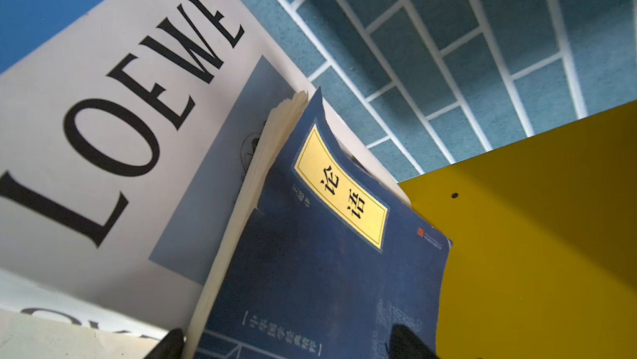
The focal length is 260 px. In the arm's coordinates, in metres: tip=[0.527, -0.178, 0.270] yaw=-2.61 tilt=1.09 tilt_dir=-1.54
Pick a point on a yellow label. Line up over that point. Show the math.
Yellow label: pixel (347, 198)
Where the gripper would land: (252, 335)
Gap right in the picture ≈ 0.064 m
Gap up in the picture ≈ 0.071 m
Picture right, in the arm's axes = (cos(yaw), sin(yaw)) = (cos(-2.61), sin(-2.61)) = (-0.862, -0.507)
Picture up, in the arm's axes = (-sin(yaw), cos(yaw)) = (0.507, -0.862)
Move = gap right × picture right + gap up × picture up = 0.064 × (-0.862, -0.507) + 0.071 × (0.507, -0.862) = (-0.019, -0.094) m
Target = tip + move = (0.527, -0.178) + (-0.019, -0.094) = (0.508, -0.272) m
Length of the move = √((-0.019)² + (-0.094)²) = 0.096 m
Lined up before the move (within 0.02 m)? 0.096 ≥ 0.02, so no
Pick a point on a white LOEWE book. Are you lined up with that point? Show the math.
White LOEWE book: pixel (89, 161)
Where the gripper would land: (252, 335)
Gap right in the picture ≈ -0.068 m
Gap up in the picture ≈ 0.055 m
Picture right, in the arm's axes = (cos(yaw), sin(yaw)) = (cos(-2.61), sin(-2.61)) = (-0.862, -0.507)
Picture up, in the arm's axes = (-sin(yaw), cos(yaw)) = (0.507, -0.862)
Move = gap right × picture right + gap up × picture up = -0.068 × (-0.862, -0.507) + 0.055 × (0.507, -0.862) = (0.087, -0.013) m
Target = tip + move = (0.527, -0.178) + (0.087, -0.013) = (0.614, -0.191) m
Length of the move = √(0.087² + (-0.013)²) = 0.088 m
Lined up (within 0.02 m)? 0.088 ≥ 0.02, so no
